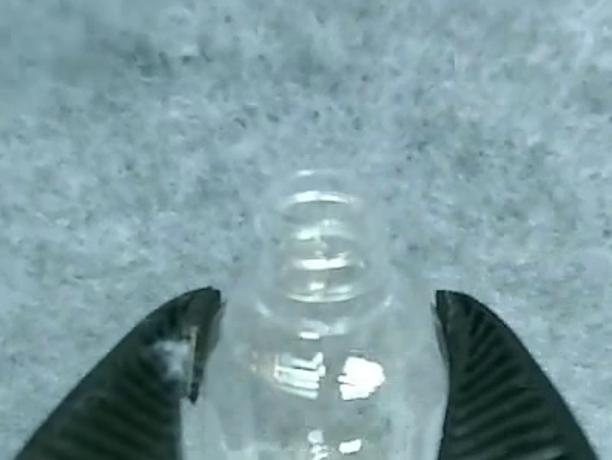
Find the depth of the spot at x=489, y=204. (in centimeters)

The spot at x=489, y=204 sits about 13.2 cm away.

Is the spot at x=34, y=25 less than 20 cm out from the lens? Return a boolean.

true

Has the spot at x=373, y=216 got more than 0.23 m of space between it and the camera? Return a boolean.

false

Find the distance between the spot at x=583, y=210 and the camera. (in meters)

Depth: 0.129 m.

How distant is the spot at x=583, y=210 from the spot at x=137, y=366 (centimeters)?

roughly 8.4 cm

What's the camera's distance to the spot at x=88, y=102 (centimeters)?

13.2 cm or so.

